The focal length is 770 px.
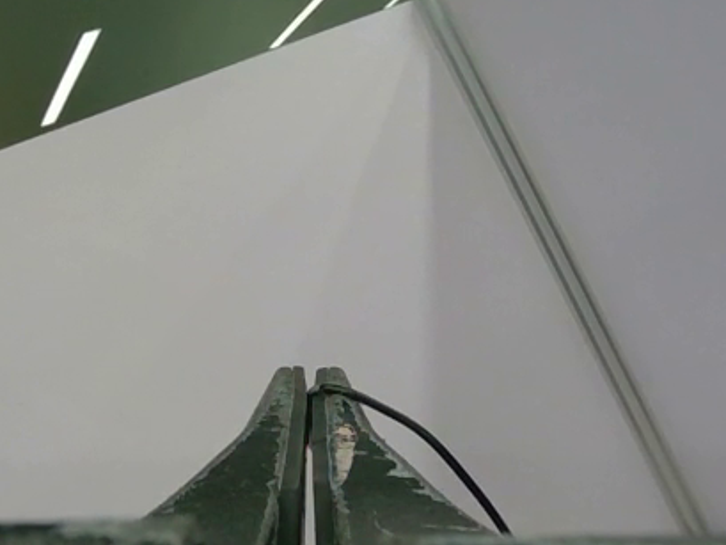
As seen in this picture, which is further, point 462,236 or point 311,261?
point 462,236

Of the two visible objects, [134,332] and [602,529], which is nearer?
[134,332]

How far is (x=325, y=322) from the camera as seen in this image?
929 mm

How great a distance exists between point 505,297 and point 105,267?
21.64 inches

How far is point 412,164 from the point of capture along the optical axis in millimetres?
1050

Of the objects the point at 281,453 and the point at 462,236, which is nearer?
the point at 281,453

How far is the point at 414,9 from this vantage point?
3.643 feet

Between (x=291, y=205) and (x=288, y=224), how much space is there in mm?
26

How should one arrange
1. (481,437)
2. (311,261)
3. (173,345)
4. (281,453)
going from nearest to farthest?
(281,453) < (173,345) < (311,261) < (481,437)

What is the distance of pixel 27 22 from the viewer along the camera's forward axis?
2.844 metres

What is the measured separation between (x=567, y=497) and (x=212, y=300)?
56.7cm

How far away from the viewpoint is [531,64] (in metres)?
1.051

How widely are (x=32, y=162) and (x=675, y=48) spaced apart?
727mm

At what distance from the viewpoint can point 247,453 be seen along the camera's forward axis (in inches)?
3.84

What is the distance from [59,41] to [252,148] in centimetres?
254.5

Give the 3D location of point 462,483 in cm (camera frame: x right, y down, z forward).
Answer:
(12.4, 26.9, 97.6)

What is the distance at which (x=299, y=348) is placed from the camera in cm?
90.4

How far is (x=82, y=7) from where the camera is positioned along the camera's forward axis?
2957mm

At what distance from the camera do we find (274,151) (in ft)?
3.098

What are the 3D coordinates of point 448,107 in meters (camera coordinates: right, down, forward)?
(0.119, -0.235, 1.104)

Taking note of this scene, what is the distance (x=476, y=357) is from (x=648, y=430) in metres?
0.317

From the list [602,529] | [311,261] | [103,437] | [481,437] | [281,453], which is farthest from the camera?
[602,529]

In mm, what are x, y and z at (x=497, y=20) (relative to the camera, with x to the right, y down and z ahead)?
(182, -344, 1061)
